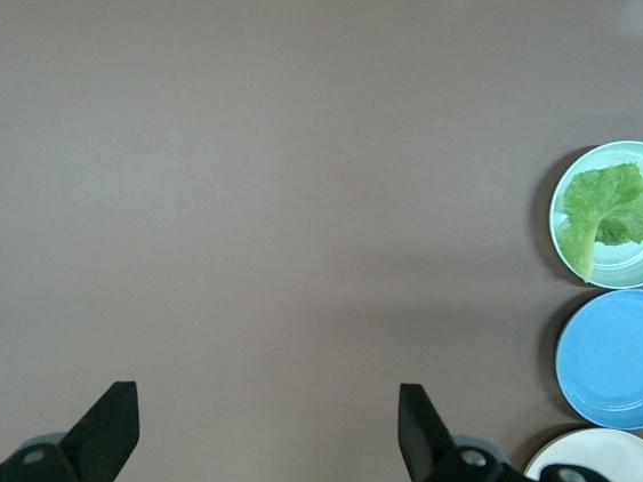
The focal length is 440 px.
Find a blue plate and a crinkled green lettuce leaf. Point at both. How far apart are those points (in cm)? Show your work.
Blue plate: at (608, 342), depth ≈ 62.1 cm
Crinkled green lettuce leaf: at (610, 202), depth ≈ 59.8 cm
Difference across the image ≈ 19.6 cm
Depth difference = 62.1 - 59.8 = 2.3 cm
Straight-line distance = √(difference across the image² + depth difference²) = √(19.6² + 2.3²) = 19.7 cm
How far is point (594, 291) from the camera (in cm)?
62.5
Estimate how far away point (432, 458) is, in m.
0.113
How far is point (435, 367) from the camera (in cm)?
63.1
